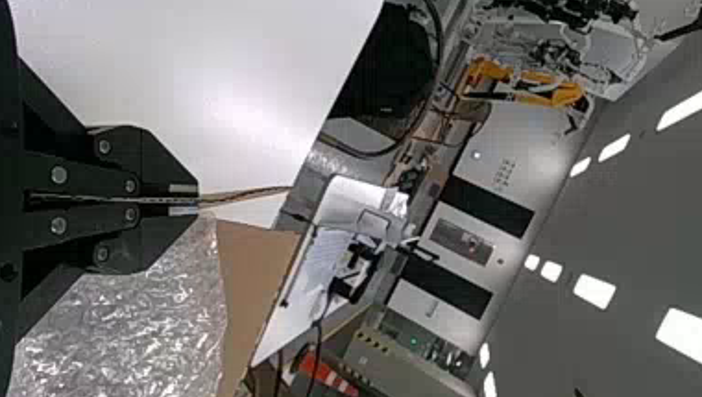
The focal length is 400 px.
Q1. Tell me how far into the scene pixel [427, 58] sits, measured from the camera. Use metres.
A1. 1.19 meters.

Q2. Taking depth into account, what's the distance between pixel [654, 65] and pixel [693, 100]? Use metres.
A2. 2.45 meters.

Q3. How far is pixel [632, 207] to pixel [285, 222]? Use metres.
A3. 4.32 meters.

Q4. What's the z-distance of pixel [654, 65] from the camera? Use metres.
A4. 6.37 meters.

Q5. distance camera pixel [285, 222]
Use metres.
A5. 2.75 meters.

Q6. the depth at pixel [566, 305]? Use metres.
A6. 5.27 meters.

